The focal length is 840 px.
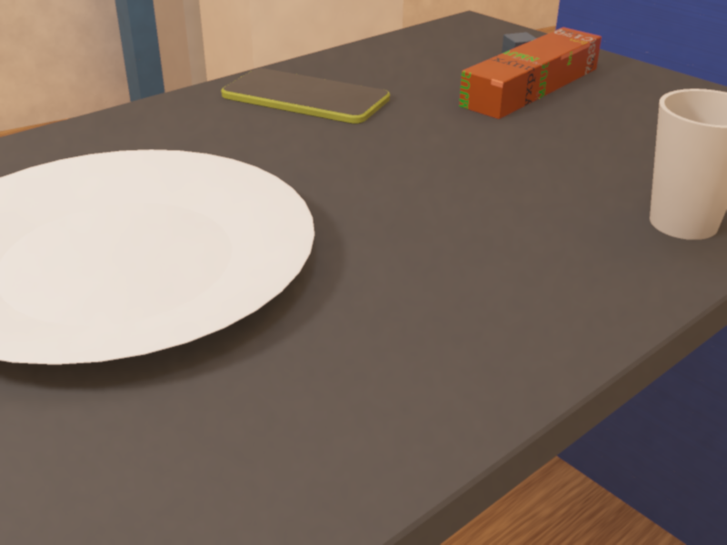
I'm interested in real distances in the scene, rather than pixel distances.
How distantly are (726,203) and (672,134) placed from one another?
2.65 inches

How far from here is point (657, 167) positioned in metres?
0.58

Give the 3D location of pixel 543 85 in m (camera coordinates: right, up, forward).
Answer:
(0.173, 0.179, 0.806)

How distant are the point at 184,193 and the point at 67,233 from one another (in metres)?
0.09

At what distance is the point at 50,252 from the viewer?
1.846 ft

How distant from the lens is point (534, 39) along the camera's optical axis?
874 millimetres

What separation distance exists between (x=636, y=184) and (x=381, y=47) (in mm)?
382

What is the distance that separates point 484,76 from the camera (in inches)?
29.85

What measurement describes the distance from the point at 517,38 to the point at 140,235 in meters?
0.48

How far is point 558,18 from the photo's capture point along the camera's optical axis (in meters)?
1.21

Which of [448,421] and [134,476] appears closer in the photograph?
[134,476]

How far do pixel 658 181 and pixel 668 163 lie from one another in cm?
1.9

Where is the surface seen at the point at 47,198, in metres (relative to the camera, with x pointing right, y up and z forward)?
(-0.230, 0.054, 0.613)

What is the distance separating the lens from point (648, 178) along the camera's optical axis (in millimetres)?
669

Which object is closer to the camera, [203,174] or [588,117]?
[203,174]

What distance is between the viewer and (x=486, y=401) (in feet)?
1.47

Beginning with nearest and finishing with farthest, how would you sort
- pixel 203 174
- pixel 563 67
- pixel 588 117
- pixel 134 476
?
pixel 134 476 < pixel 203 174 < pixel 588 117 < pixel 563 67

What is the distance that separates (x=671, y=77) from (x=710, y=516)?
782 mm

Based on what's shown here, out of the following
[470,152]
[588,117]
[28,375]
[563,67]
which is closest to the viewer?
[28,375]

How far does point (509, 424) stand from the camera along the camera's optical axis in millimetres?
433

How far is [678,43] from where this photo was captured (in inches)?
42.53

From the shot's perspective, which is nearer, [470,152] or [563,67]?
[470,152]

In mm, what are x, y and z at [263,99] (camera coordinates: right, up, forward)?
(-93, 161, 784)
